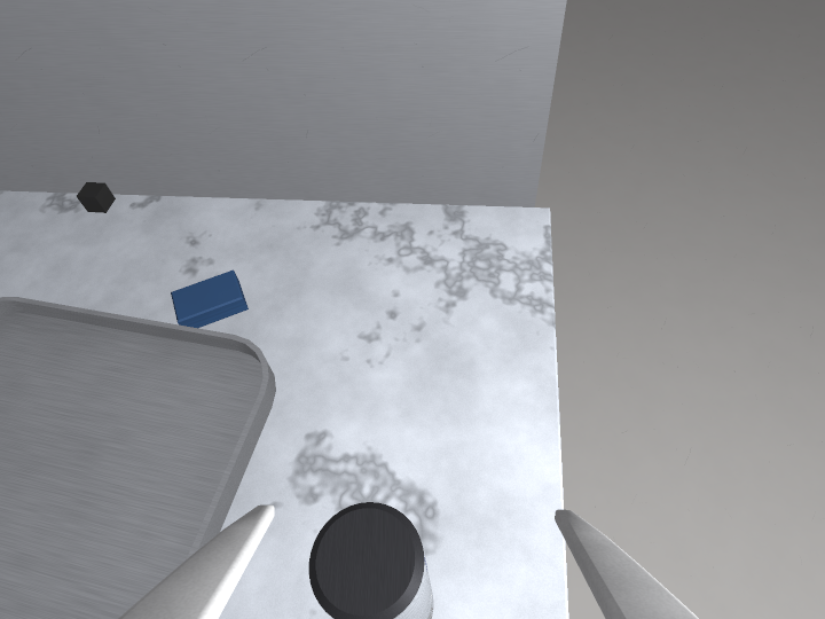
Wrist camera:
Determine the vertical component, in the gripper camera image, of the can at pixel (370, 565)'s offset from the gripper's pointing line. 5.9 centimetres down
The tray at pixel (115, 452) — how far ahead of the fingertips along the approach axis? 25.1 centimetres
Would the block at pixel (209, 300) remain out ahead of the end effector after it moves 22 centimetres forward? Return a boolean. true
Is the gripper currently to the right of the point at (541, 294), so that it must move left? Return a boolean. false
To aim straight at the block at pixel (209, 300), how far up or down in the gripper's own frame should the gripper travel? 3.9 centimetres up
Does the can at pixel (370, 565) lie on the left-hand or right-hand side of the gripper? left
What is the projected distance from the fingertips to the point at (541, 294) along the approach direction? 33.3 centimetres
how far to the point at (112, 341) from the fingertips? 42.0 centimetres
